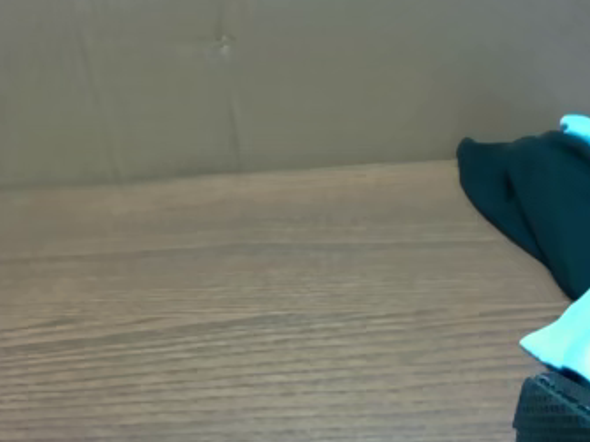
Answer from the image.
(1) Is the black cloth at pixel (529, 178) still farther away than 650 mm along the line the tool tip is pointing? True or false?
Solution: False
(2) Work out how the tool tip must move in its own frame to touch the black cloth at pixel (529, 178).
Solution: Right: 232 mm, down: 115 mm, forward: 367 mm
